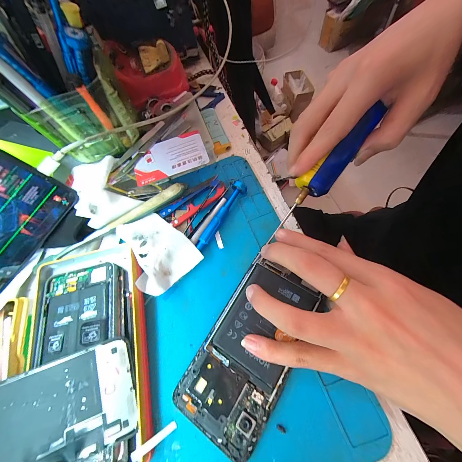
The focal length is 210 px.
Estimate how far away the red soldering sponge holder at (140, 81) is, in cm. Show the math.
Edge pixels: (114, 42), (139, 109)
True size: about 9.4 cm
Size in the image = sqrt((139 - 114)^2 + (109 - 42)^2) = 72 px
Distance from the camera = focal length * true size / size in the image = 210 * 9.4 / 72 = 27.4 cm
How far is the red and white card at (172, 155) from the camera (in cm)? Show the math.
Edge pixels: (134, 170), (205, 146)
True size: about 8.6 cm
Size in the image = sqrt((205 - 134)^2 + (170 - 146)^2) = 75 px
Distance from the camera = focal length * true size / size in the image = 210 * 8.6 / 75 = 24.1 cm
